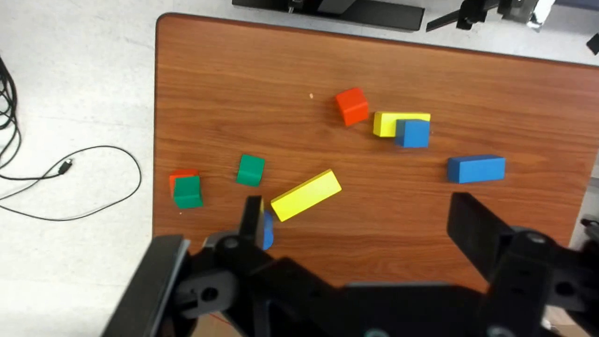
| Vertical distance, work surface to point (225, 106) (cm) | 0.0 |
